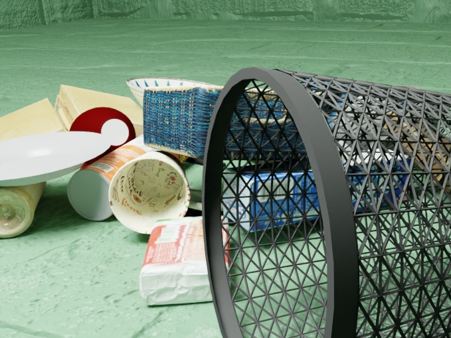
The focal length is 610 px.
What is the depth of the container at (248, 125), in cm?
66.7
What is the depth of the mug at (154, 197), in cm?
66.9
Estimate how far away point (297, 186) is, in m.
0.639
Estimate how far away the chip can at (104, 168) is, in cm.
77.8
